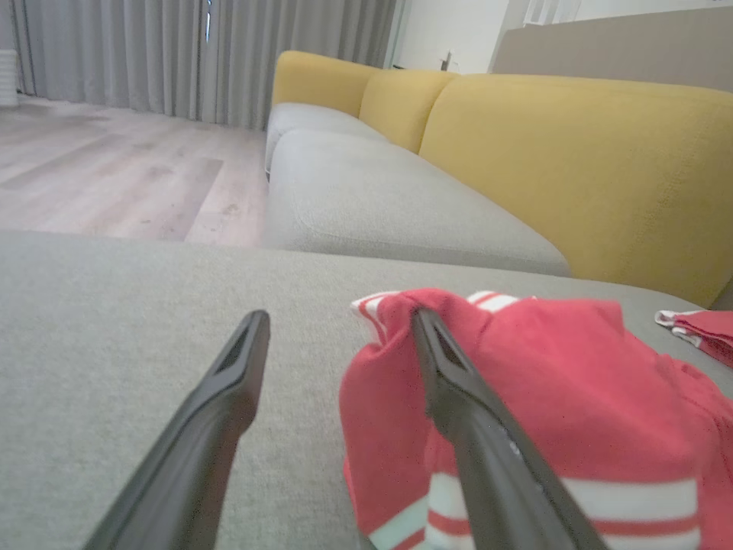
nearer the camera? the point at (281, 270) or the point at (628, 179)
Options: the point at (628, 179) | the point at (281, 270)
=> the point at (281, 270)
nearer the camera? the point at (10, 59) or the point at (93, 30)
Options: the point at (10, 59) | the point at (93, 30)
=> the point at (10, 59)
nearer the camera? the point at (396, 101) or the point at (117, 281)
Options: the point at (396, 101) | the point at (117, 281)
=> the point at (117, 281)
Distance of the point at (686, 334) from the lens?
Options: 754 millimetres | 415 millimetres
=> 415 millimetres
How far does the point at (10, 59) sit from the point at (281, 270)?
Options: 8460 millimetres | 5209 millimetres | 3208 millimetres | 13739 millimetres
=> 3208 millimetres
